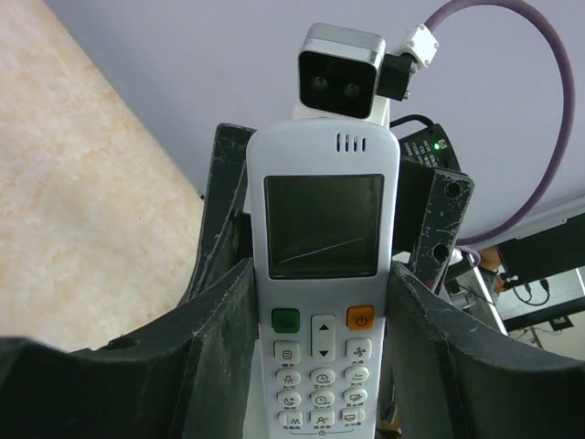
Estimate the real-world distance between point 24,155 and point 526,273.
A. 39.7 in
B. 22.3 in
A
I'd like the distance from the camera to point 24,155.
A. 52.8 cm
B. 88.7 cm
A
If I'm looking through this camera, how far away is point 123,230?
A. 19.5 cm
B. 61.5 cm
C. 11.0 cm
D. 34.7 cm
B
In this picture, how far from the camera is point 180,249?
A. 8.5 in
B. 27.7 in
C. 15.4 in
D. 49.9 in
B
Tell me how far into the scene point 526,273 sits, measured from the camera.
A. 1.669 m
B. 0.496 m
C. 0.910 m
C
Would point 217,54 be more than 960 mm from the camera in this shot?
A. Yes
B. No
B
